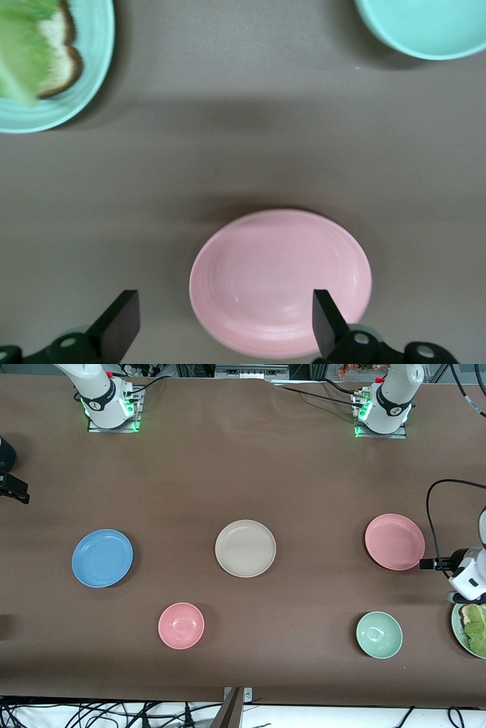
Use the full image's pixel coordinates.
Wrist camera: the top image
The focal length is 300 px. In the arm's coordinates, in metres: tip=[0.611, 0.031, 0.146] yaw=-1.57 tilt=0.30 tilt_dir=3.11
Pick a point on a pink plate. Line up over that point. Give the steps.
Pink plate: pixel (281, 281)
Where the gripper would land: (236, 189)
Offset right in the picture ≈ 0.049 m
Offset up in the picture ≈ -0.114 m
Picture right, in the arm's axes = (cos(yaw), sin(yaw)) = (cos(-1.57), sin(-1.57)) = (0.001, -1.000)
Picture up, in the arm's axes = (-sin(yaw), cos(yaw)) = (1.000, 0.001)
Move = offset right * picture right + offset up * picture up = 0.049 * (0.001, -1.000) + (-0.114) * (1.000, 0.001) = (-0.114, -0.049) m
New position = tip + move = (0.611, 0.031) + (-0.114, -0.049) = (0.497, -0.018) m
Length of the move = sqrt((-0.114)^2 + (-0.049)^2) = 0.124 m
Lined up to begin with (within 0.02 m)? 0.124 >= 0.02, so no
